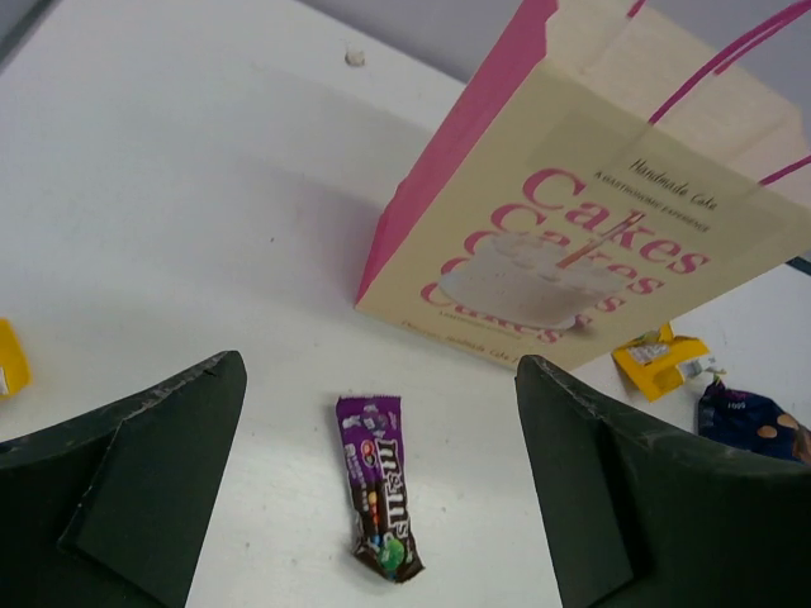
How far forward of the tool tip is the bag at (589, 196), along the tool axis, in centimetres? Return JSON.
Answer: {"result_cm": 14.1}
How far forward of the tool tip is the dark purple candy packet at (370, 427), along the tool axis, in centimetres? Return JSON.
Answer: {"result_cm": 9.1}
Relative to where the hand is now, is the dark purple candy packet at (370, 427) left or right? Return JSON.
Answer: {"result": "left"}
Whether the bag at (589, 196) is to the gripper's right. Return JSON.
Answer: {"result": true}
